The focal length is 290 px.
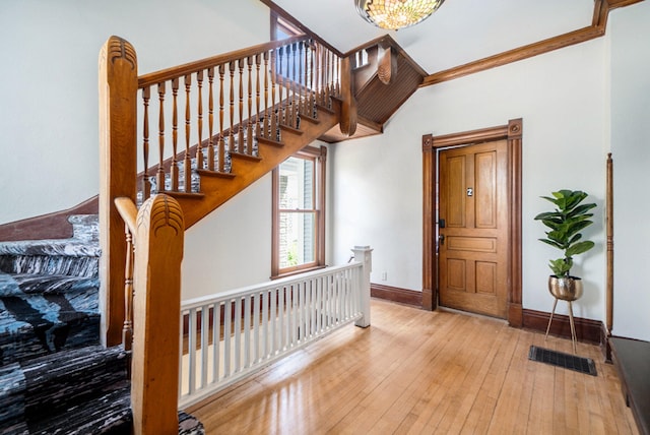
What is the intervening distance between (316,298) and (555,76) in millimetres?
3333

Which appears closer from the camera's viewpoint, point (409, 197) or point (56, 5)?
point (56, 5)

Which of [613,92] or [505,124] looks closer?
[613,92]

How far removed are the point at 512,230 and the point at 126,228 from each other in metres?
3.52

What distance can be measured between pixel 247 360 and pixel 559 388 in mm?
2252

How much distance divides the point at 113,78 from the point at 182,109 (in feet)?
5.33

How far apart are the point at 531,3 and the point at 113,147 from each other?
3.42m

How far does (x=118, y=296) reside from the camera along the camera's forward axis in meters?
1.26

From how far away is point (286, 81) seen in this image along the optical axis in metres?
2.56

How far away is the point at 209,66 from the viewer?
1.89 metres

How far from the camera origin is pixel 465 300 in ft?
12.1

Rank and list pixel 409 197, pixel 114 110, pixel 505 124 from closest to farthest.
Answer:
1. pixel 114 110
2. pixel 505 124
3. pixel 409 197

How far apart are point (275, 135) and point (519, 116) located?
8.93 ft

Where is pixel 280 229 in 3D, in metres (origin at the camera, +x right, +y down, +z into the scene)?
(-0.63, 0.17, 4.14)

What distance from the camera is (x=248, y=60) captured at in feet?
7.18

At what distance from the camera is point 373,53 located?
3.22 m

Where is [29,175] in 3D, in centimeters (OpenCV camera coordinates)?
(-203, -29, 199)

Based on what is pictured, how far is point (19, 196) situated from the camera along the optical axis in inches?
77.1

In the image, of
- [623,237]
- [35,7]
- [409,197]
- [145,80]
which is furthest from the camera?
[409,197]

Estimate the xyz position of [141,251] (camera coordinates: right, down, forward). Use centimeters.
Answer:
(-58, 11, 92)

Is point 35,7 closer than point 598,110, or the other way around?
point 35,7

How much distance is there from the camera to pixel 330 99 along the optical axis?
9.94ft

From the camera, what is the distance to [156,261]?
0.91 metres
